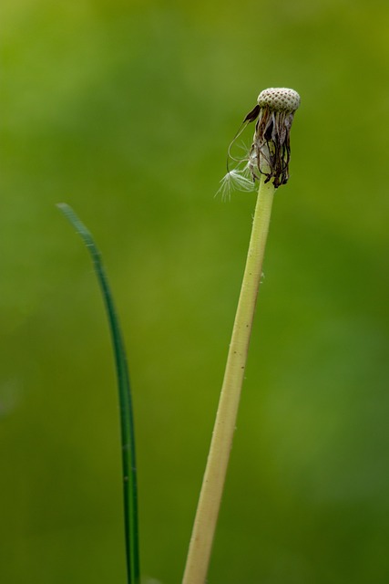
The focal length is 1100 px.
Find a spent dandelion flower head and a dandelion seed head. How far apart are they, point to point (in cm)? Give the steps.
Spent dandelion flower head: at (264, 142), depth ~ 23.7 cm
Dandelion seed head: at (279, 99), depth ~ 22.7 cm
Gap in the image plane ~ 0.8 cm
Depth gap = 23.7 - 22.7 = 1.0 cm
Straight-line distance = sqrt(gap in the image plane**2 + depth gap**2) = sqrt(0.8**2 + 1.0**2) = 1.3 cm
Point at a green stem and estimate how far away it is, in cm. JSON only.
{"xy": [229, 395], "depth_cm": 21.3}
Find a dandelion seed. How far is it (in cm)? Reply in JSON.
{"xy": [234, 183], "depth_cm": 27.1}
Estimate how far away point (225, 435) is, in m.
0.212
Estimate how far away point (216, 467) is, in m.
0.213
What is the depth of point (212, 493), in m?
0.213
